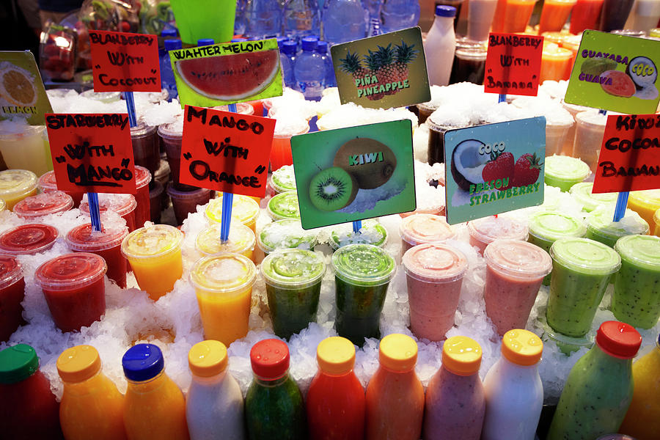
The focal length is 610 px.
What's the minimum gripper opening that fits around the red smoothie cup at (73, 289)?
A. 9.3 centimeters
B. 18.1 centimeters
A.
In the real world, how wide is the plastic bottle at (441, 45)?
A. 2.3 centimeters
B. 7.1 centimeters
C. 4.1 centimeters
B.
How much distance separates the camera from the red smoothie cup at (73, 289)?
A. 133.6 centimeters
B. 71.4 centimeters
B.
